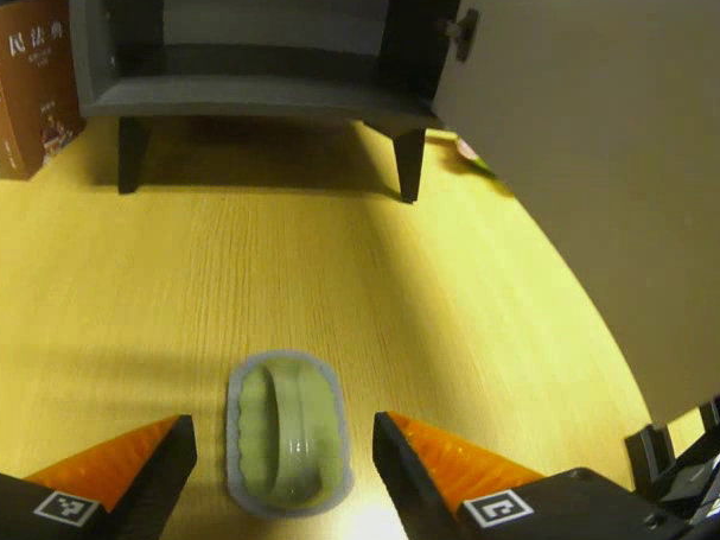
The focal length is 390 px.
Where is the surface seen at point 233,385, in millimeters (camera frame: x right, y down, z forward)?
(-83, 90, 237)

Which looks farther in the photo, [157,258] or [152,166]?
[152,166]

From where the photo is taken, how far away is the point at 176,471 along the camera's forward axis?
0.362ft

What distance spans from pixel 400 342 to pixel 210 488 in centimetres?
18.9

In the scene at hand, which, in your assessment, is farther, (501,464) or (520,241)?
(520,241)

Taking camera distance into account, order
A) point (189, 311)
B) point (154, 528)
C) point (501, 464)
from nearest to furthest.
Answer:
point (154, 528)
point (501, 464)
point (189, 311)

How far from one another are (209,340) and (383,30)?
565mm

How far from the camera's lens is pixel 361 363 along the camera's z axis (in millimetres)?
282

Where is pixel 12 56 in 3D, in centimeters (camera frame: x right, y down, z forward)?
(-37.5, -28.0, 22.8)

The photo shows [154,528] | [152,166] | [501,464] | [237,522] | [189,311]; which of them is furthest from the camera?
[152,166]

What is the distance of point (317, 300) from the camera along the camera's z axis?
0.314 m

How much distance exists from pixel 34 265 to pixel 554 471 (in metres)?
0.504

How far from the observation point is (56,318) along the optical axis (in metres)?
0.231

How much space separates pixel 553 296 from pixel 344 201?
0.269m

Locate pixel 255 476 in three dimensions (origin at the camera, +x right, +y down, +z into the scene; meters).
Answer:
(-0.054, 0.139, 0.188)

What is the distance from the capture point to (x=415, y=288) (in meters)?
0.351

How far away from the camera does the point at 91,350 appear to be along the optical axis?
22.5 cm

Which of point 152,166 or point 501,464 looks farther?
point 152,166

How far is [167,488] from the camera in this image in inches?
3.88

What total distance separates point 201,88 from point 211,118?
215 mm

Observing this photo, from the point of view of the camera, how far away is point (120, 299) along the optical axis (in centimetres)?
26.2

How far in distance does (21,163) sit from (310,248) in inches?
15.00

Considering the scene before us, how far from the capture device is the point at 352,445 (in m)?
0.235
